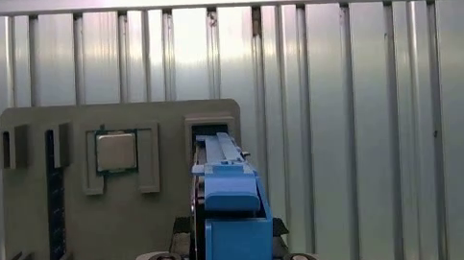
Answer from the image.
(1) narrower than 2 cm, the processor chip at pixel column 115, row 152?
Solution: no
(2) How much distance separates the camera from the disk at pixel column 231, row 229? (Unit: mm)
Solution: 118 mm
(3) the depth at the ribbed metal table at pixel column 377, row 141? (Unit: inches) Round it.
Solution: 14 in
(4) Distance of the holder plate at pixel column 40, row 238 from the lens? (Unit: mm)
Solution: 326 mm
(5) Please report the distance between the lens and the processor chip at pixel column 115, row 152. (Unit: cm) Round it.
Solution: 32 cm
